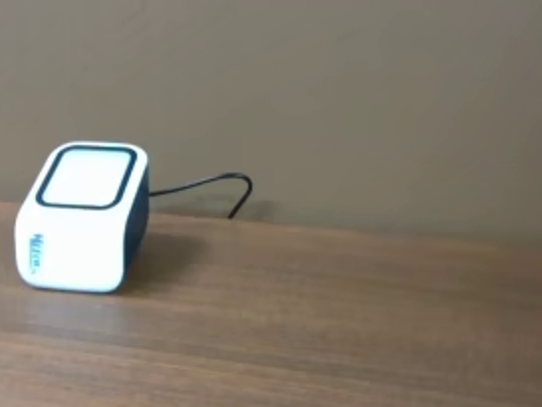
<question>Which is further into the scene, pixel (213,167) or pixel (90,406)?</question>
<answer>pixel (213,167)</answer>
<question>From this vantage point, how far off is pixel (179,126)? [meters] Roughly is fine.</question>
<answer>around 0.64 m</answer>
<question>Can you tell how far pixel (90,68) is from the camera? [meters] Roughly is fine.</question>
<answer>around 0.63 m</answer>
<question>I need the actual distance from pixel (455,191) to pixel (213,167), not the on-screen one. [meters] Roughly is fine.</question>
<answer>around 0.24 m</answer>
